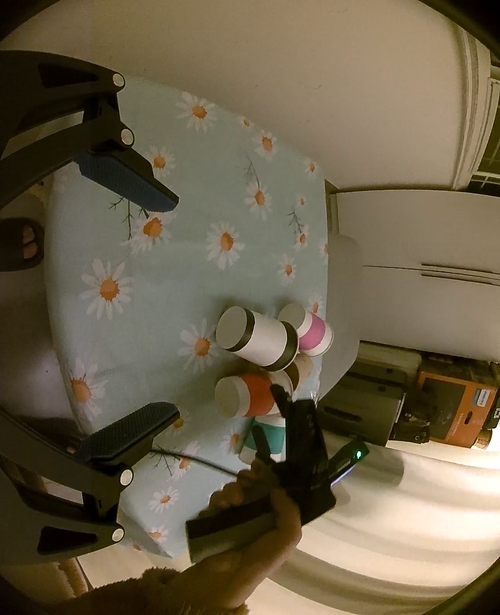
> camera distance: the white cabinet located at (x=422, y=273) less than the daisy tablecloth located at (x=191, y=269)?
no
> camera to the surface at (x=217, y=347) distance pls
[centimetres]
30.3 cm
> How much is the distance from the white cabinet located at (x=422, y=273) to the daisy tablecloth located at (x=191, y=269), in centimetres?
144.7 cm
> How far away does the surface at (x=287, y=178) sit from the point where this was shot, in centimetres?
37.2 cm
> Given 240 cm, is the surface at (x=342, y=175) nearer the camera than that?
yes
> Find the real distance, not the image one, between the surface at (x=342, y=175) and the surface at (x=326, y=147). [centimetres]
38.0 cm
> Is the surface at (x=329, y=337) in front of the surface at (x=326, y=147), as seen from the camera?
yes
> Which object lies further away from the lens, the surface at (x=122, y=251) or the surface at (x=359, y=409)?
the surface at (x=359, y=409)
